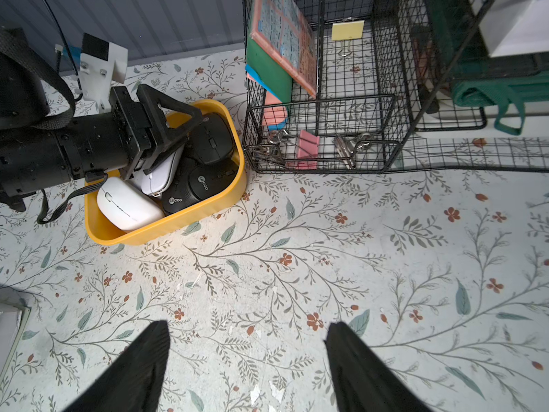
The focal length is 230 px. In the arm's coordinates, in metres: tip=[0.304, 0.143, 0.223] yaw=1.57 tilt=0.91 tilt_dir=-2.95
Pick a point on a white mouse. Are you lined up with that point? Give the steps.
White mouse: at (126, 206)
Going straight down, the gripper lands at: (291, 319)
Offset right in the picture ≈ -0.227 m
Offset up in the picture ≈ 0.137 m
Picture right, in the arm's axes = (cos(yaw), sin(yaw)) = (cos(1.57), sin(1.57)) = (0.001, 1.000)
Picture up, in the arm's axes = (-sin(yaw), cos(yaw)) = (-1.000, 0.001)
Move = offset right × picture right + offset up × picture up = -0.227 × (0.001, 1.000) + 0.137 × (-1.000, 0.001) = (-0.137, -0.227) m
New position = tip + move = (0.304, 0.143) + (-0.137, -0.227) = (0.167, -0.084) m
Distance to move = √((-0.137)² + (-0.227)²) = 0.265 m
Lined up (within 0.02 m)? 0.265 ≥ 0.02, so no
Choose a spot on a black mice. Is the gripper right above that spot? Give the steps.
Black mice: at (210, 145)
Going straight down, the gripper lands at: (291, 319)
Offset right in the picture ≈ -0.106 m
Offset up in the picture ≈ 0.226 m
Picture right, in the arm's axes = (cos(yaw), sin(yaw)) = (cos(1.57), sin(1.57)) = (0.001, 1.000)
Picture up, in the arm's axes = (-sin(yaw), cos(yaw)) = (-1.000, 0.001)
Move = offset right × picture right + offset up × picture up = -0.106 × (0.001, 1.000) + 0.226 × (-1.000, 0.001) = (-0.226, -0.106) m
New position = tip + move = (0.304, 0.143) + (-0.226, -0.106) = (0.078, 0.037) m
Distance to move = √((-0.226)² + (-0.106)²) = 0.250 m
Lined up (within 0.02 m)? 0.250 ≥ 0.02, so no
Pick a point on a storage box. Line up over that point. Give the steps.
Storage box: at (105, 233)
Going straight down, the gripper lands at: (291, 319)
Offset right in the picture ≈ -0.259 m
Offset up in the picture ≈ 0.103 m
Picture right, in the arm's axes = (cos(yaw), sin(yaw)) = (cos(1.57), sin(1.57)) = (0.001, 1.000)
Picture up, in the arm's axes = (-sin(yaw), cos(yaw)) = (-1.000, 0.001)
Move = offset right × picture right + offset up × picture up = -0.259 × (0.001, 1.000) + 0.103 × (-1.000, 0.001) = (-0.103, -0.259) m
New position = tip + move = (0.304, 0.143) + (-0.103, -0.259) = (0.201, -0.116) m
Distance to move = √((-0.103)² + (-0.259)²) = 0.279 m
Lined up before the move (within 0.02 m)? 0.279 ≥ 0.02, so no
